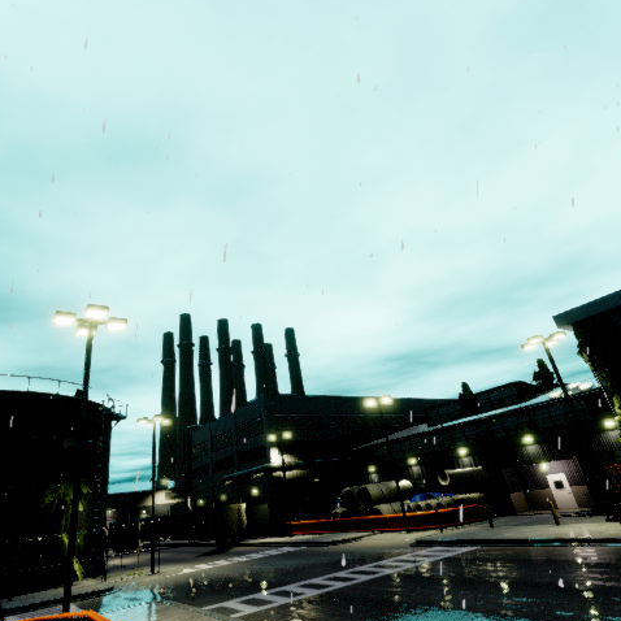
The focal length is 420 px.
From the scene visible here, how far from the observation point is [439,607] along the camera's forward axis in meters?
12.6

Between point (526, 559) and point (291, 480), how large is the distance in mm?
32988

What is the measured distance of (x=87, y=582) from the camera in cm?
2585

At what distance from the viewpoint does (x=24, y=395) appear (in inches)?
1088

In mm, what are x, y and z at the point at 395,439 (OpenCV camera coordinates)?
(8852, 13920, 45792)

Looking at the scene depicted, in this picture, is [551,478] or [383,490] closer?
[551,478]

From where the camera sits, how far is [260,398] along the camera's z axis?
167ft

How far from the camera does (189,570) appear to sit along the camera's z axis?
27.7 metres

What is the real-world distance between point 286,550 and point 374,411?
29.8 metres

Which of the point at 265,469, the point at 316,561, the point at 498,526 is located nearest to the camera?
the point at 316,561

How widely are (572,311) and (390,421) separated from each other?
1588 inches

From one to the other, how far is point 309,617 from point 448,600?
4.23 metres

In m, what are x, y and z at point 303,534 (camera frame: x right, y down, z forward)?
(-0.91, 22.42, 42.24)

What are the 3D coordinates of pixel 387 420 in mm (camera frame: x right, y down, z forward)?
(10753, 15865, 61170)

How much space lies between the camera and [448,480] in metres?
34.6

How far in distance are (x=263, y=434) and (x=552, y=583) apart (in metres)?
38.6

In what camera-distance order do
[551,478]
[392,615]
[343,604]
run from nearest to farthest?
[392,615], [343,604], [551,478]

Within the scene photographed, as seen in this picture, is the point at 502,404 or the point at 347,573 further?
the point at 502,404

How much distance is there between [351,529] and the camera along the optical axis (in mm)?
37238

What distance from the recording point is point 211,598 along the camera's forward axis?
58.5 feet

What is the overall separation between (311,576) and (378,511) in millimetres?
20089

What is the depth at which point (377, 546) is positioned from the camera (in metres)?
28.2

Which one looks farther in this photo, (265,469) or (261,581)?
(265,469)
